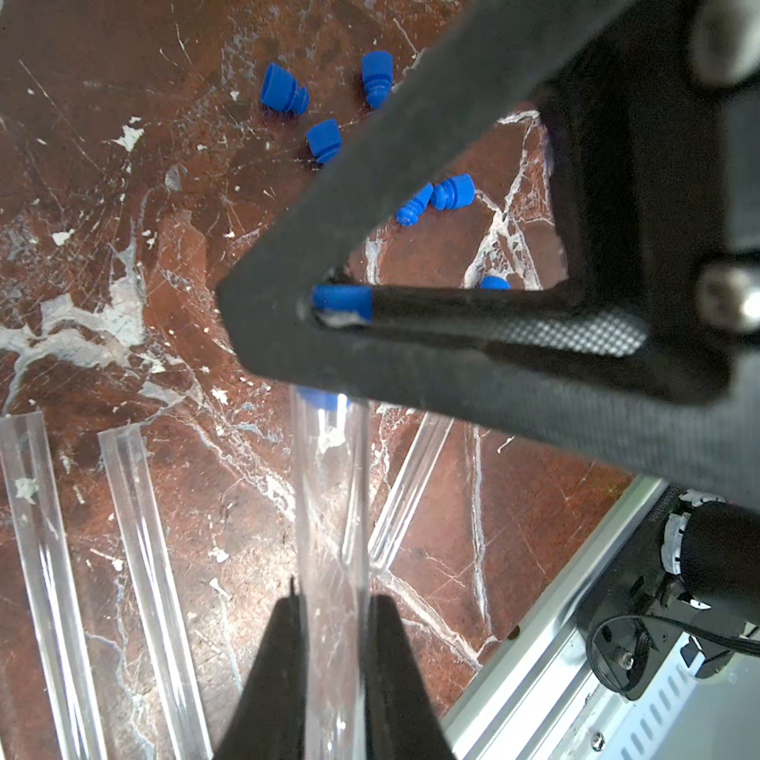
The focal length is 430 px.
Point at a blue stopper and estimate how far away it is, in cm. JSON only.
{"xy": [282, 93], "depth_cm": 19.6}
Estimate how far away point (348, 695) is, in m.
0.083
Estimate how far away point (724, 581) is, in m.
0.250
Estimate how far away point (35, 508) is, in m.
0.168
